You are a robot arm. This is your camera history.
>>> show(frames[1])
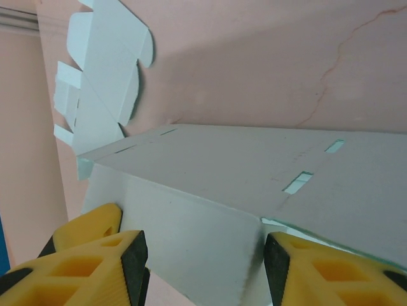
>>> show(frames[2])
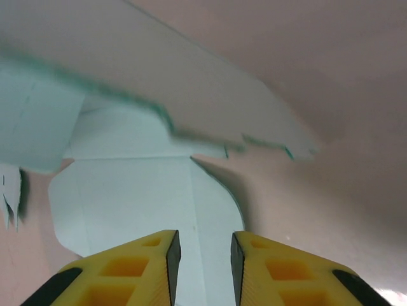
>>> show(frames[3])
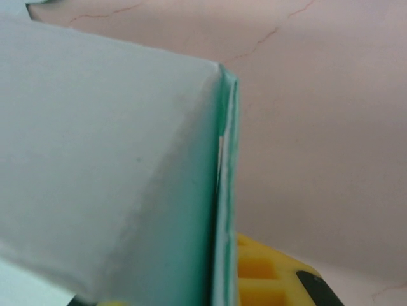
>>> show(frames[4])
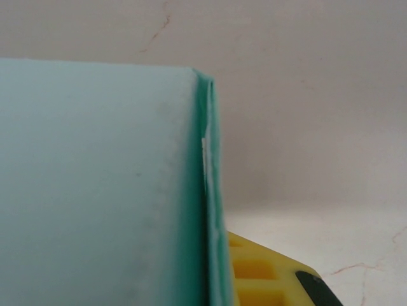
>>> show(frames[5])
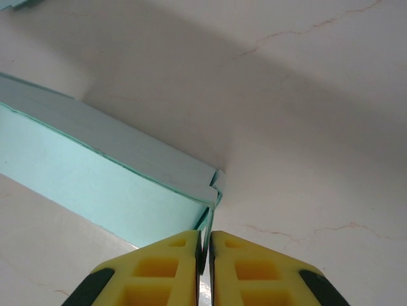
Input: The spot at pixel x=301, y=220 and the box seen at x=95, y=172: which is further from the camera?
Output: the spot at pixel x=301, y=220
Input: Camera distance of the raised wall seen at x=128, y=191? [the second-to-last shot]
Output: approx. 120 mm
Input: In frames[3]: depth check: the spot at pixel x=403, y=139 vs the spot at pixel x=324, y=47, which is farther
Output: the spot at pixel x=324, y=47
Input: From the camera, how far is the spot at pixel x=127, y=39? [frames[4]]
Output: approx. 127 mm
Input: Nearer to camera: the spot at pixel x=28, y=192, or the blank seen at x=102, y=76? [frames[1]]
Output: the blank seen at x=102, y=76
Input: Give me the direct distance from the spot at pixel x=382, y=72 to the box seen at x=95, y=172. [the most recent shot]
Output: approx. 221 mm
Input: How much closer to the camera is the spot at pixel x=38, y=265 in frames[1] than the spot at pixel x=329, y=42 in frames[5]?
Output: 139 mm
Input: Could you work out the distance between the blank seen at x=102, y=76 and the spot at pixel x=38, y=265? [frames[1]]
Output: approx. 365 mm
